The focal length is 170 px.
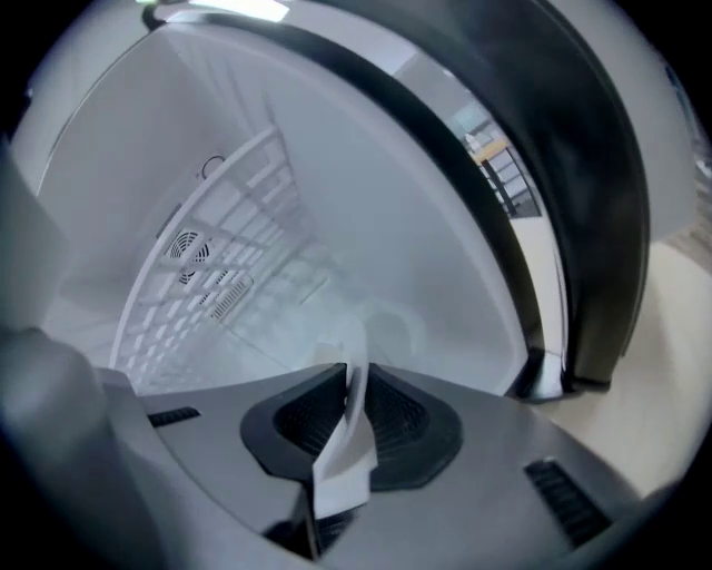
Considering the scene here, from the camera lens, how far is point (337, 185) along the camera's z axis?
7.8 centimetres

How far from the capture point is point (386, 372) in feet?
0.295

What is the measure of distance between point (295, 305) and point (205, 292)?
0.399ft

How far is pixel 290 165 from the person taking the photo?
0.306ft

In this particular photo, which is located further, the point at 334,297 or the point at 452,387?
the point at 334,297

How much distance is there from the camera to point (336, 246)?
8.20 inches

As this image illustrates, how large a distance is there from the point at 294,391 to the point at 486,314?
0.093 m

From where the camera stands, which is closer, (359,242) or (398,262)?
(398,262)

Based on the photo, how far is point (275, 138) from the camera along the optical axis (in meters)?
0.068

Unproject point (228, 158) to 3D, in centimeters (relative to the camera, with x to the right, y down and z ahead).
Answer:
(-6.4, -6.3, 6.1)

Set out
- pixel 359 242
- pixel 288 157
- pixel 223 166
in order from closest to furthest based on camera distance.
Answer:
pixel 223 166 < pixel 288 157 < pixel 359 242

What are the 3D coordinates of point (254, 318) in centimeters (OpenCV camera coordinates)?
(-15.5, 5.4, 23.1)

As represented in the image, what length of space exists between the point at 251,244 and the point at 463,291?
185 mm

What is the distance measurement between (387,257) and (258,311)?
0.217 m

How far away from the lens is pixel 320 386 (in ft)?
0.257

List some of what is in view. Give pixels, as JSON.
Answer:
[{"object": "white plate", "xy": [340, 461]}]

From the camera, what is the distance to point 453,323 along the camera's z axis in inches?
3.71

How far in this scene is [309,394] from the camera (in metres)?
0.070
